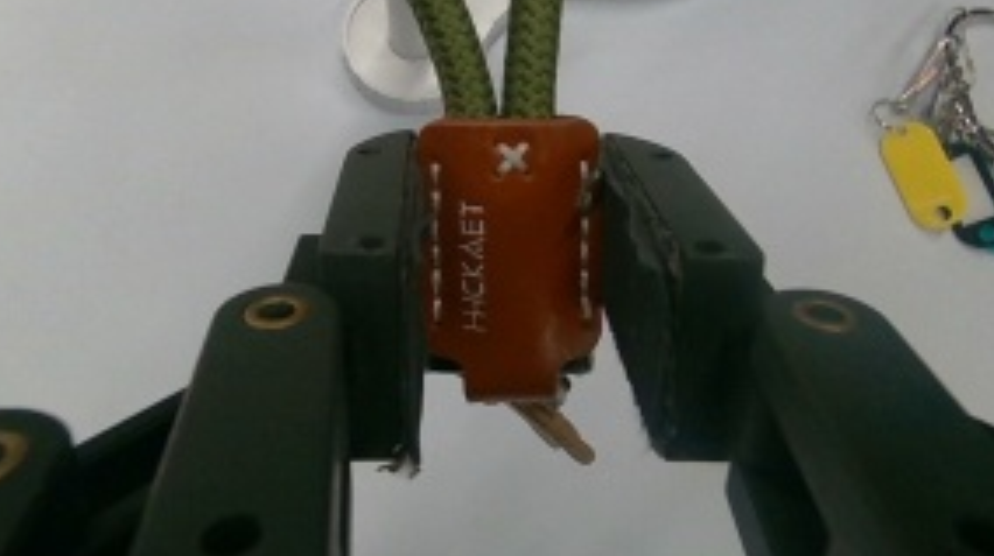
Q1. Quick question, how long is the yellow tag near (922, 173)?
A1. 49 millimeters

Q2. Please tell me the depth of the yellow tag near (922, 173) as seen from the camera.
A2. 323 millimeters

